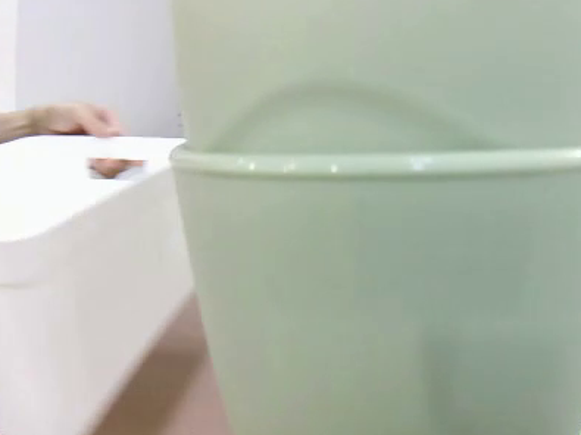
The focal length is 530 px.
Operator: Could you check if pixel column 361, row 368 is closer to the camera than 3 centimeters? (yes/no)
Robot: No
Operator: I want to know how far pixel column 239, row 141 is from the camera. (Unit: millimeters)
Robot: 65 millimeters
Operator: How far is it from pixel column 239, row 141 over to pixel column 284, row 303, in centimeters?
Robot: 2.1 centimeters
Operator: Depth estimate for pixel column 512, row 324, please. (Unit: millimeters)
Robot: 61 millimeters
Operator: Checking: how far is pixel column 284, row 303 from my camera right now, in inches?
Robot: 2.6 inches
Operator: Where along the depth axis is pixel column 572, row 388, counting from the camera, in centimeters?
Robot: 6.9 centimeters
